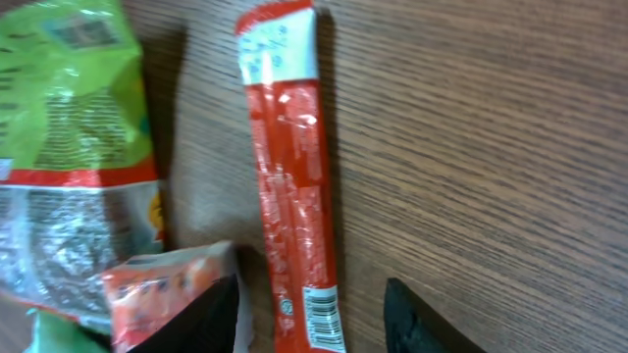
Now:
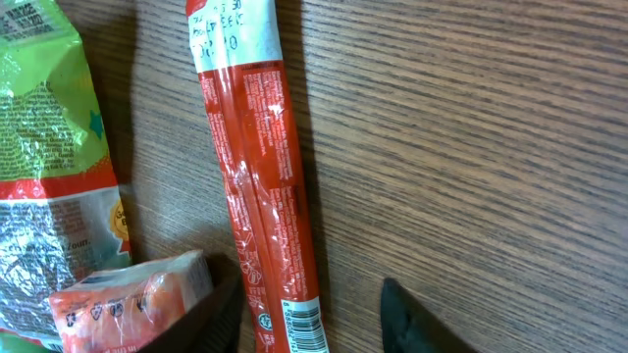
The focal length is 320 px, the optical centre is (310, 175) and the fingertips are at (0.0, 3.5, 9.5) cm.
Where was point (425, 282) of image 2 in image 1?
[431, 275]
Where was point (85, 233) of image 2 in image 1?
[128, 221]
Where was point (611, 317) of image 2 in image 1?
[591, 309]
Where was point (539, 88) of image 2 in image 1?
[534, 113]
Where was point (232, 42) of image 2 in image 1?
[275, 61]
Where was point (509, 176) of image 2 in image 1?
[508, 185]
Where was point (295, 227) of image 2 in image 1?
[320, 222]
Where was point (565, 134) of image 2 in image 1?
[554, 152]
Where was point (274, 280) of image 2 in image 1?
[298, 269]
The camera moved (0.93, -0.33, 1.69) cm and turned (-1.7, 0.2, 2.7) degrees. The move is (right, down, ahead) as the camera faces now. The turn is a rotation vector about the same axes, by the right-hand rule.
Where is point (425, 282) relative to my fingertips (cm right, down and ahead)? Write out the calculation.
In image 1: (431, 275)
Lens distortion: small
Corrected for the turn = (431, 275) rotated by (1.7, -0.2, -2.7) degrees = (433, 259)
Parallax in y = 259 - 282 = -23 px
Pixels from centre = 259 - 175 = 84 px
Depth = (focal length × move down - pixels from centre × move ahead) / parallax = (320 × (-0.33) - 84 × 1.69) / (-23) = (-105.6 - 141.96) / (-23) = -247.56 / (-23) = 10.8 cm
Right of the camera = (x - centre x) × depth / focal length = (425 - 310) × 10.8 / 320 = 3.9 cm
Down from the camera = (y - centre y) × depth / focal length = (282 - 175) × 10.8 / 320 = 3.6 cm
From the fingertips = (right, down, depth) - fingertips = (3.9, 3.6, 10.8) - (0.0, 3.5, 9.5) = (3.9, 0.1, 1.3) cm
Between the fingers? maybe
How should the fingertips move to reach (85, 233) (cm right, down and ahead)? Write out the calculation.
In image 1: (128, 221)
Lens distortion: small
Corrected for the turn = (128, 221) rotated by (1.7, -0.2, -2.7) degrees = (129, 220)
Parallax in x = 129 - 85 = 44 px
Pixels from centre = 129 - 310 = -181 px
Depth = (focal length × move right - pixels from centre × move ahead) / parallax = (320 × 0.93 - (-181) × 1.69) / 44 = (297.6 - (-305.89)) / 44 = 603.49 / 44 = 13.7 cm
Right of the camera ≈ -9.8 cm
Down from the camera ≈ 2.5 cm
From the fingertips = (right, down, depth) - fingertips = (-9.8, 2.5, 13.7) - (0.0, 3.5, 9.5) = (-9.8, -1.0, 4.2) cm
Between the fingers? no
